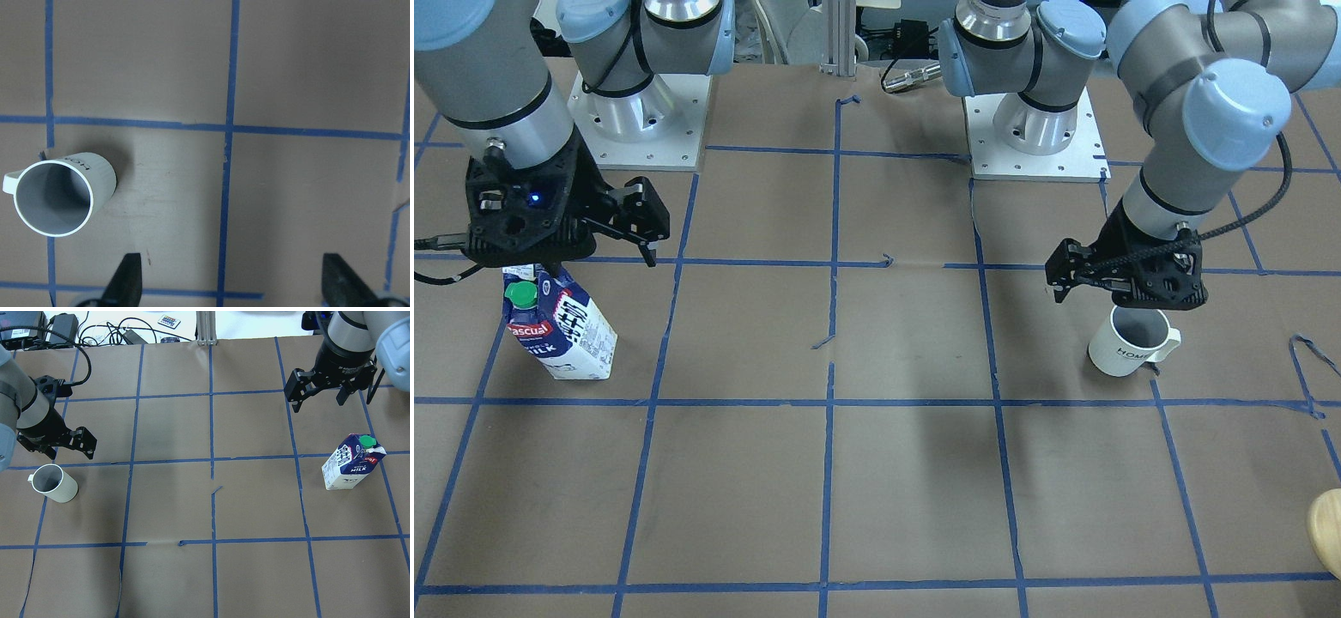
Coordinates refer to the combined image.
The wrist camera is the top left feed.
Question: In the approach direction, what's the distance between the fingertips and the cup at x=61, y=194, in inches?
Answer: 9.2 in

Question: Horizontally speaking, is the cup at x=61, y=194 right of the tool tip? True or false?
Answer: false

